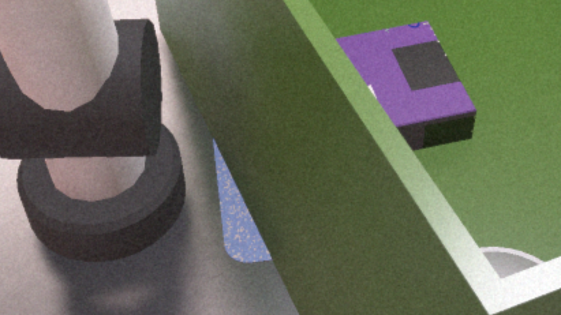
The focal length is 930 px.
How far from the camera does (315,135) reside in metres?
0.373

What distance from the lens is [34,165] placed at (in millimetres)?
549

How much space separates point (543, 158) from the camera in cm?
58.2

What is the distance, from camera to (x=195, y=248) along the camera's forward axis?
55.0 cm

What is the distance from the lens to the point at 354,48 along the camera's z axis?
24.09 inches

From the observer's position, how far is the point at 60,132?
47.4 centimetres

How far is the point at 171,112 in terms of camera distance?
62.1 centimetres
